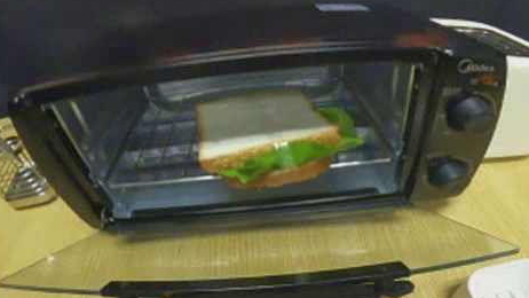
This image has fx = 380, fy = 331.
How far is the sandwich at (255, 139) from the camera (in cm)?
31.9
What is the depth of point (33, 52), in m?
0.607
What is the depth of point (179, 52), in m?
0.251
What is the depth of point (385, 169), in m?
0.330
